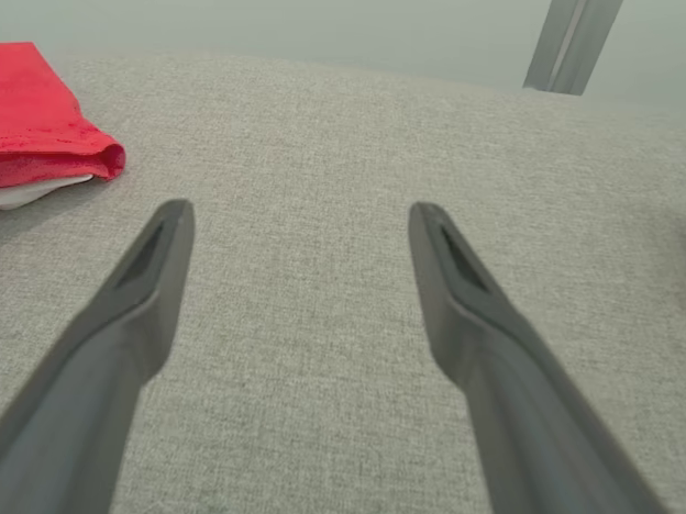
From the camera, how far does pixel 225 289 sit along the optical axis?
222 millimetres

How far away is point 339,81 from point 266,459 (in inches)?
11.38

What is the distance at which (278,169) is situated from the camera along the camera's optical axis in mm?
286

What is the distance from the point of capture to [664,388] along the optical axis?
21.6 centimetres

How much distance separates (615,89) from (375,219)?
1.950 ft

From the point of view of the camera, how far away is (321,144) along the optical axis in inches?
12.14

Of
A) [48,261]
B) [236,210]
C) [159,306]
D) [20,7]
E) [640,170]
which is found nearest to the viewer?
[159,306]

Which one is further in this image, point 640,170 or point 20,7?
point 20,7

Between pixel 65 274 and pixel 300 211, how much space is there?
0.364 ft

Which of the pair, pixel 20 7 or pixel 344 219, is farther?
pixel 20 7

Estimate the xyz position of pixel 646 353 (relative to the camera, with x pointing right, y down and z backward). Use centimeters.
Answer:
(11.7, 3.6, -22.6)

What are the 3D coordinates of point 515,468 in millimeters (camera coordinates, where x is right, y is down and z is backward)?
(20, 25, -69)

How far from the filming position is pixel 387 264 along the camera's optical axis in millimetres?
243

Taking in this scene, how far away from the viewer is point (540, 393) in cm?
7.2

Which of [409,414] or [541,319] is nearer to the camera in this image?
[409,414]

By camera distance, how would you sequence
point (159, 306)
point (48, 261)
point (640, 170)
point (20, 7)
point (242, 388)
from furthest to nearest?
point (20, 7) → point (640, 170) → point (48, 261) → point (242, 388) → point (159, 306)

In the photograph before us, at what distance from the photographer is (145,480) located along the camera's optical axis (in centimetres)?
16.9

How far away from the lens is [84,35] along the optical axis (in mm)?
703

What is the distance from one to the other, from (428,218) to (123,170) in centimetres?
22.0

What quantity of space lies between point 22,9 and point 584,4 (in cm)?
75.1

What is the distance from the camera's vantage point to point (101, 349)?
72mm

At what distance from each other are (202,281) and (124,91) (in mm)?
189

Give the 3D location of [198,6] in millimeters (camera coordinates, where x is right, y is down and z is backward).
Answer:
(-192, -337, -668)
